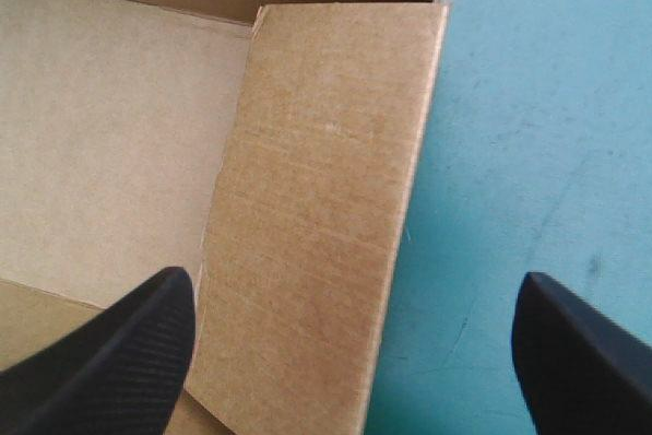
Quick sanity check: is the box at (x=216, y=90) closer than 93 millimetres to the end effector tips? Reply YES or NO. NO
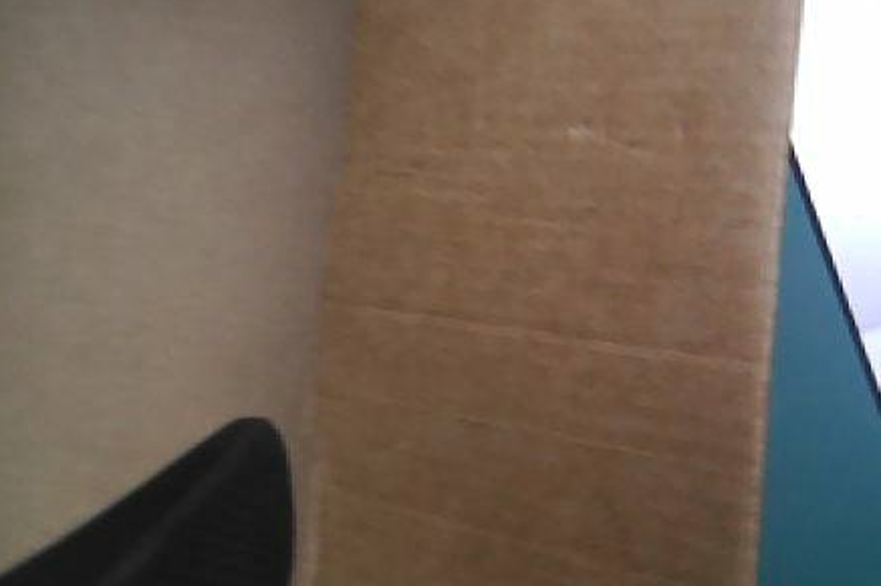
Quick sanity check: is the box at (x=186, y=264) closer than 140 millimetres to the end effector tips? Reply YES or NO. NO
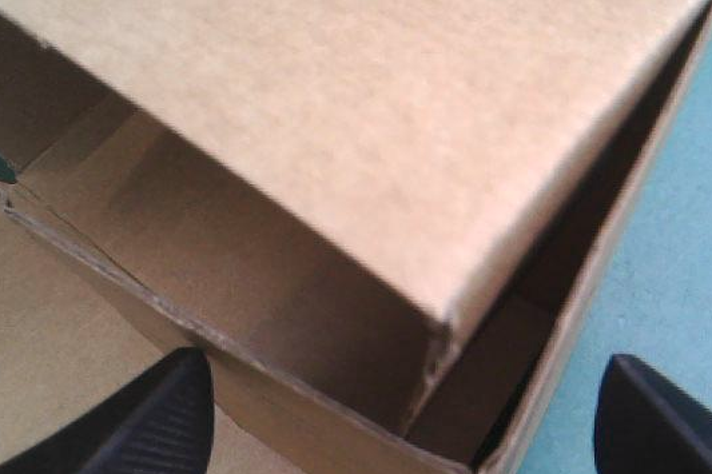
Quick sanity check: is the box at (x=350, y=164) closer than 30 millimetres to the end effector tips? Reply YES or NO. NO
